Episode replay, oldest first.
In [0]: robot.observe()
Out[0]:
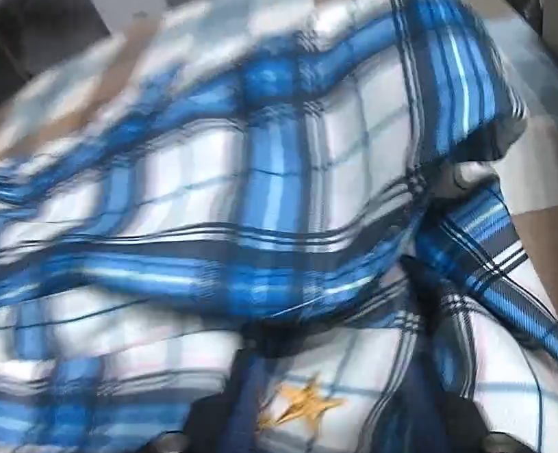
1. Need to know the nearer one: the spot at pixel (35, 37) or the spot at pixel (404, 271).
The spot at pixel (404, 271).
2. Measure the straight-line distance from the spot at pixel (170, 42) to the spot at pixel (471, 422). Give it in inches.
18.0 inches.
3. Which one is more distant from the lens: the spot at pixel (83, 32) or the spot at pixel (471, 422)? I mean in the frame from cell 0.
The spot at pixel (83, 32).
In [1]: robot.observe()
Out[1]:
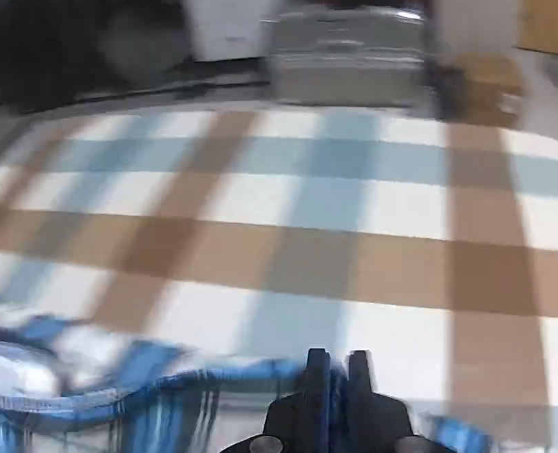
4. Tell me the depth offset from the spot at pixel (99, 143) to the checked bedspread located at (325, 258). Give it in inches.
-7.4 inches.
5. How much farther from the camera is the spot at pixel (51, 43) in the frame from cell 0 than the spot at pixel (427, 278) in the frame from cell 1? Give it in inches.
52.0 inches.
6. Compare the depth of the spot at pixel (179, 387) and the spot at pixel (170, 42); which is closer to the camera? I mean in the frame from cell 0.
The spot at pixel (179, 387).
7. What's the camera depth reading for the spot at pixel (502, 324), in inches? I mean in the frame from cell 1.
8.5 inches.
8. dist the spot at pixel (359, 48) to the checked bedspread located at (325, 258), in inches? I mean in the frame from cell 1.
39.2 inches.
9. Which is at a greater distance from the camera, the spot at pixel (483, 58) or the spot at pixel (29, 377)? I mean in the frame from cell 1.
The spot at pixel (483, 58).
